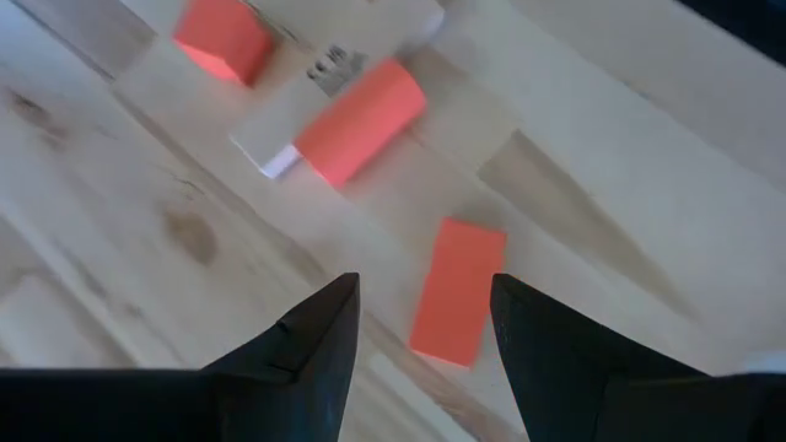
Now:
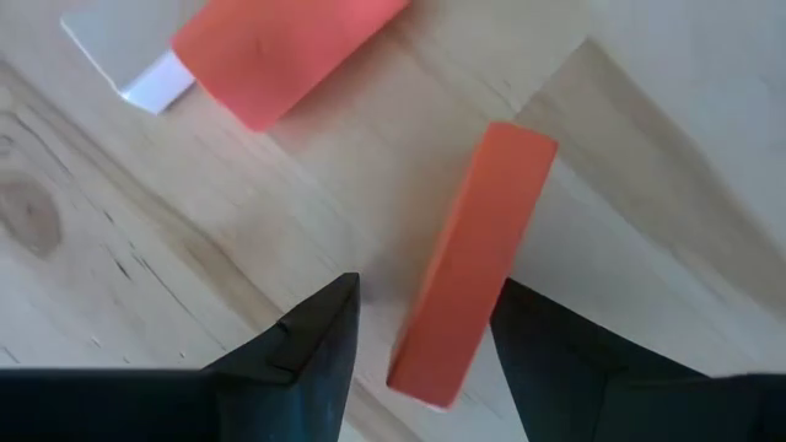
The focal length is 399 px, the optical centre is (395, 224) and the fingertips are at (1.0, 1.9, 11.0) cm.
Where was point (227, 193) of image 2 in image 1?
[315, 225]
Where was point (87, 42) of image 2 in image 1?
[243, 142]
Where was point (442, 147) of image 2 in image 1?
[436, 194]
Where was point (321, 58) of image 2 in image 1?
[370, 144]
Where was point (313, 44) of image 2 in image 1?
[367, 136]
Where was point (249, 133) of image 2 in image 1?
[330, 188]
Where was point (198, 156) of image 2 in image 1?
[297, 203]
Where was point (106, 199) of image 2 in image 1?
[243, 230]
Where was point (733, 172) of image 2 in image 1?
[602, 199]
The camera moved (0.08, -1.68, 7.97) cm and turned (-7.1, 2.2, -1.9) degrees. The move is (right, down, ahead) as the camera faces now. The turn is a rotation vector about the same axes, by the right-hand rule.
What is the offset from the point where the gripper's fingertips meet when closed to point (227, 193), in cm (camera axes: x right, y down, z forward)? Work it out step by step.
Match in image 1: (315, 225)
Lens distortion: small
Corrected for the turn = (315, 225) rotated by (7.1, -2.2, 1.9) degrees = (299, 172)
Disparity in x = 299 − 227 = 72 px
Pixels from centre = 299 − 395 = -96 px
Depth = (focal length × move right − pixels from centre × move ahead) ÷ disparity = (399 × 0.08 − (-96) × 7.97) ÷ 72 = (31.92 − (-765.12)) ÷ 72 = 797.04 ÷ 72 = 11.1 cm
Right of the camera = (x − centre x) × depth ÷ focal length = (227 − 395) × 11.1 ÷ 399 = -4.7 cm
Down from the camera = (y − centre y) × depth ÷ focal length = (193 − 224) × 11.1 ÷ 399 = -0.9 cm
From the fingertips = (right, down, depth) − fingertips = (-4.7, -0.9, 11.1) − (1.0, 1.9, 11.0) = (-5.7, -2.8, 0.1) cm
Between the fingers? no
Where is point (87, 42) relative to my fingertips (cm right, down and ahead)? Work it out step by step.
Match in image 1: (243, 142)
Lens distortion: small
Corrected for the turn = (243, 142) rotated by (7.1, -2.2, 1.9) degrees = (223, 81)
Disparity in x = 223 − 87 = 136 px
Pixels from centre = 223 − 395 = -172 px
Depth = (focal length × move right − pixels from centre × move ahead) ÷ disparity = (399 × 0.08 − (-172) × 7.97) ÷ 136 = (31.92 − (-1370.84)) ÷ 136 = 1402.76 ÷ 136 = 10.3 cm
Right of the camera ≈ -8.1 cm
Down from the camera ≈ -4.8 cm
From the fingertips = (right, down, depth) − fingertips = (-8.1, -4.8, 10.3) − (1.0, 1.9, 11.0) = (-9.1, -6.7, -0.7) cm
Between the fingers? no
